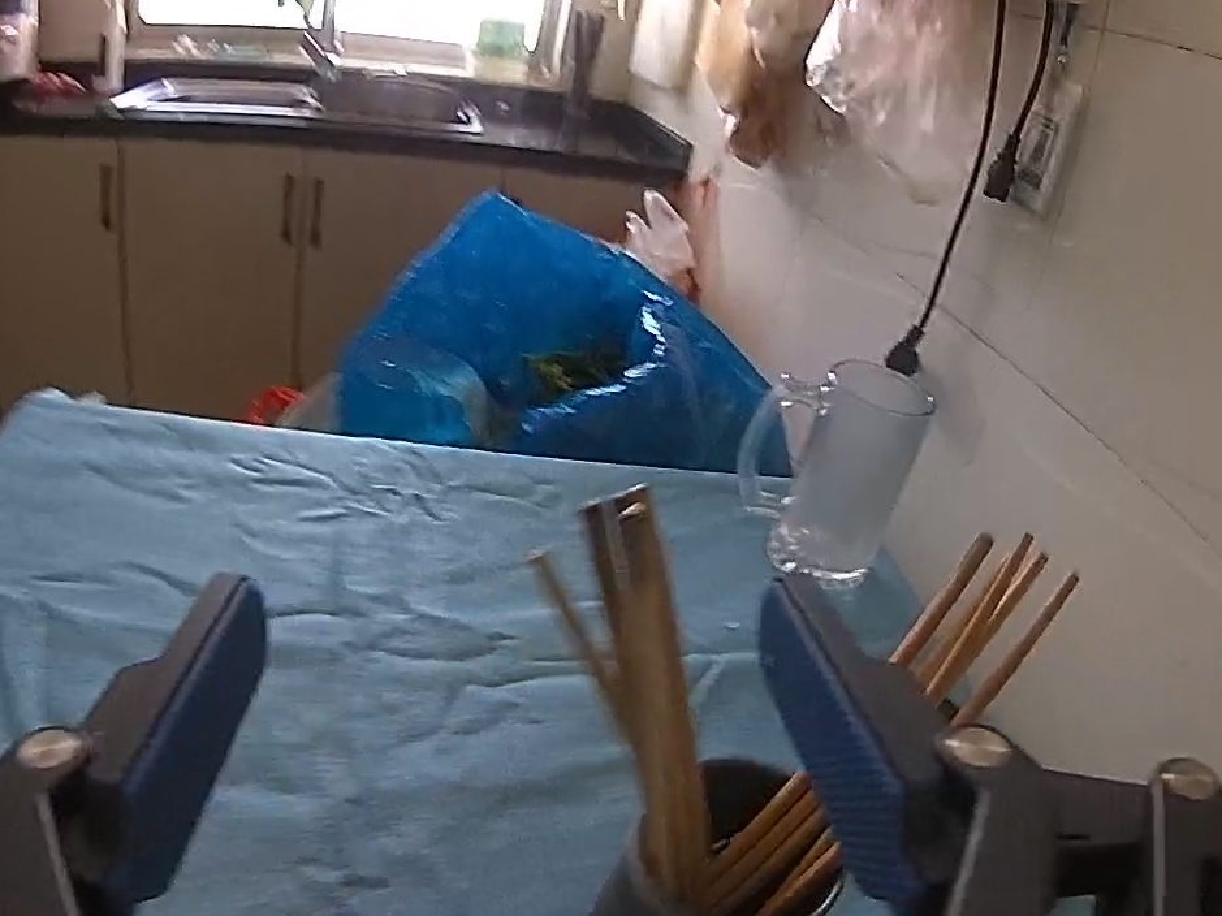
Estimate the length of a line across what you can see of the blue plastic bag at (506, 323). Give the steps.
Real size ≈ 38.3 cm
Edge pixels: (379, 308), (736, 350)
Size in the image = sqrt((736 - 379)^2 + (350 - 308)^2) = 359 px
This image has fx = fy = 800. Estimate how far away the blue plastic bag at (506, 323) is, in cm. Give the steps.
Depth = focal length * real size / size in the image = 800 * 38.3 / 359 = 85.3 cm
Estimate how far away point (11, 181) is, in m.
1.335
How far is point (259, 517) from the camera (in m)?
0.509
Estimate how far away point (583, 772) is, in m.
0.371
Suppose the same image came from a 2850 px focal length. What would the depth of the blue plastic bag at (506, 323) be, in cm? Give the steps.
Depth = focal length * real size / size in the image = 2850 * 38.3 / 359 = 304.1 cm
